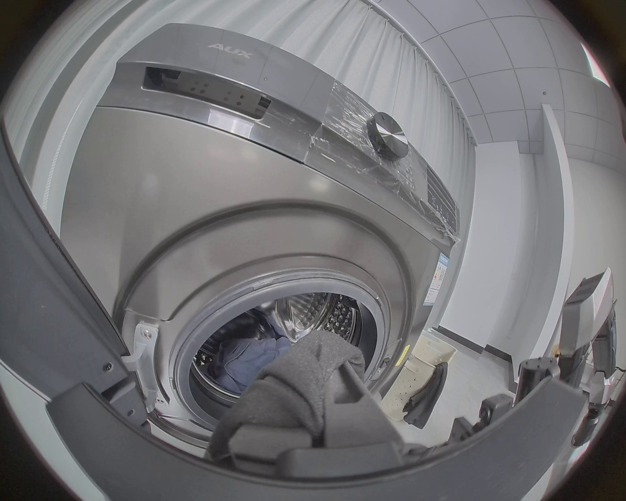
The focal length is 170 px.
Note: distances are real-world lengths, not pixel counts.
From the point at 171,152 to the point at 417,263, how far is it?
327 millimetres

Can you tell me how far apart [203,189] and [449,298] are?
2637 mm

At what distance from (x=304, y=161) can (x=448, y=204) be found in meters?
0.30

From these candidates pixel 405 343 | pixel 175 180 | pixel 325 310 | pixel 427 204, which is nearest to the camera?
pixel 175 180

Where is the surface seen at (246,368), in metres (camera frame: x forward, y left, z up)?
(0.318, 0.149, -0.266)

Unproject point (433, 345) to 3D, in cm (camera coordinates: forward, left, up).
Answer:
(75.6, -68.5, -54.7)

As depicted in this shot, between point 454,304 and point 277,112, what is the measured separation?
2.64m

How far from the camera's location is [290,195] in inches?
5.48

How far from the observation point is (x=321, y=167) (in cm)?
14.4

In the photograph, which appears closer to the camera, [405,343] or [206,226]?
[206,226]

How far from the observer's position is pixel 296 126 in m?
0.12

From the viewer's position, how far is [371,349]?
0.26 m

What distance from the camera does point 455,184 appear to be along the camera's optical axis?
1.38 meters

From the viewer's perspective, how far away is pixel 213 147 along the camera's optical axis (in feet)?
0.34

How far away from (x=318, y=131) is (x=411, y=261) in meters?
0.22

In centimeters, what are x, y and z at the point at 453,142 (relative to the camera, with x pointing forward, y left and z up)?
(129.9, -152.2, 116.9)

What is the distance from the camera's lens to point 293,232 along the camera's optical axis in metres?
0.16

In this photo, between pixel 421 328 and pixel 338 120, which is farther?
pixel 421 328

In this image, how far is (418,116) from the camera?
0.96m

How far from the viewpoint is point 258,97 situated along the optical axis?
0.10 metres

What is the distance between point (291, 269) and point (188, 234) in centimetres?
9.8

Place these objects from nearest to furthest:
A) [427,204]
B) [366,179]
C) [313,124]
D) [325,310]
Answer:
[313,124], [366,179], [427,204], [325,310]

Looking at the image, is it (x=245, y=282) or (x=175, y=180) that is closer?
(x=175, y=180)
